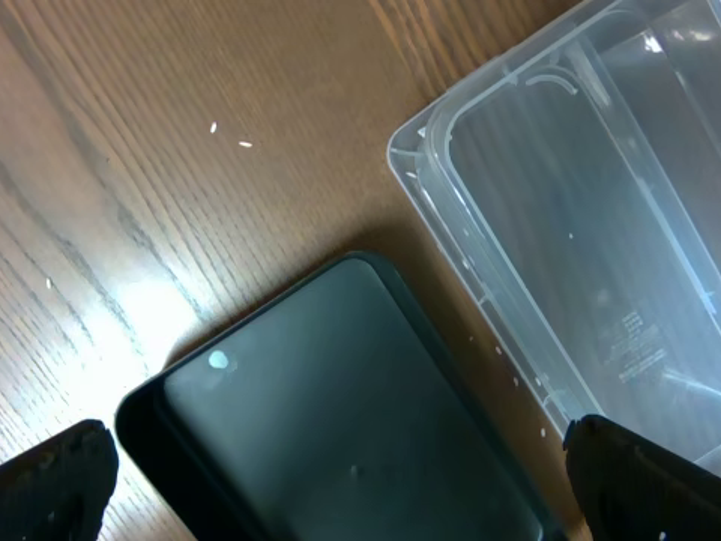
**Distance of the black tray at pixel x=334, y=406 from camera < 50cm?
a) No
b) Yes**
b) Yes

**How far into the scene is the spot at pixel x=567, y=334, counting from the camera?
a) 11.8cm
b) 33.2cm
c) 19.8cm**
b) 33.2cm

**Which is closer to where the photo was taken from, the spot at pixel x=714, y=155 or the spot at pixel x=68, y=26?
a) the spot at pixel x=68, y=26
b) the spot at pixel x=714, y=155**
a) the spot at pixel x=68, y=26

